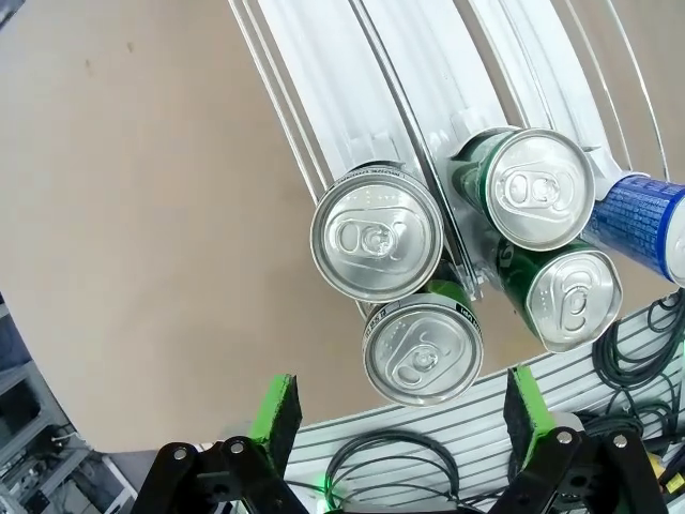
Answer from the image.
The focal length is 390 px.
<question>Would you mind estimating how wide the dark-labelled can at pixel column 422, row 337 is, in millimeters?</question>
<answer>54 millimeters</answer>
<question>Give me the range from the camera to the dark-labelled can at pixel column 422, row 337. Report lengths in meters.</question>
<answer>0.165 meters</answer>
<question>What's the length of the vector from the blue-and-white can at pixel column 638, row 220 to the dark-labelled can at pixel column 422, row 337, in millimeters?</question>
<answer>135 millimeters</answer>
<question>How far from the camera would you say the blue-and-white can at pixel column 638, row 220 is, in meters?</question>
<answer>0.164 meters</answer>
